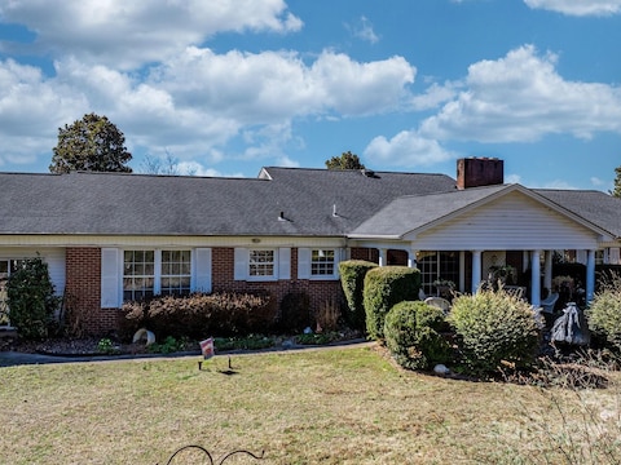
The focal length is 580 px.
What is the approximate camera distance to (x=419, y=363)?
12168 millimetres

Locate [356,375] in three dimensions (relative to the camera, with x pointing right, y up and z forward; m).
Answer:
(0.93, -2.90, 11.82)

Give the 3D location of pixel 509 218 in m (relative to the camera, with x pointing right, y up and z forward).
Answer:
(5.70, 0.39, 16.79)

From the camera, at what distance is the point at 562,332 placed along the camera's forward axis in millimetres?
13371

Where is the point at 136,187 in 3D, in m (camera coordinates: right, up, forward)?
(-5.97, 1.53, 19.85)

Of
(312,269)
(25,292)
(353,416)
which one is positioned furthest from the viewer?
(312,269)

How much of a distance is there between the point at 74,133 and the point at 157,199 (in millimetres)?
24732

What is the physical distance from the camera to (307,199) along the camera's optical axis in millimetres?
20845

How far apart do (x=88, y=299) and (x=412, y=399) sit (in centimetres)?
971

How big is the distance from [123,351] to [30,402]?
4443mm

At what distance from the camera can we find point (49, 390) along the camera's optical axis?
10.3 meters

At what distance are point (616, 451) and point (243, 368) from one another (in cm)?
794

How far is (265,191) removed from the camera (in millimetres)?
21146

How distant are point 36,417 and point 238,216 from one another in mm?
10261

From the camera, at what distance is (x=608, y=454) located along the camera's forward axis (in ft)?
17.2

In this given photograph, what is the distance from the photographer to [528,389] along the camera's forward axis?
1105cm

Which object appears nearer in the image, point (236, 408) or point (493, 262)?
point (236, 408)

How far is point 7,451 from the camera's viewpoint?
743 centimetres

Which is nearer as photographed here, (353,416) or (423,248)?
(353,416)

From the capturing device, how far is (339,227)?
18.8 m

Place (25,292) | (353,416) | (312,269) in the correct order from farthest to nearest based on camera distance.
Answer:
(312,269), (25,292), (353,416)

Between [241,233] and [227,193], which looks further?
[227,193]

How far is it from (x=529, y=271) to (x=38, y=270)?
1575 cm
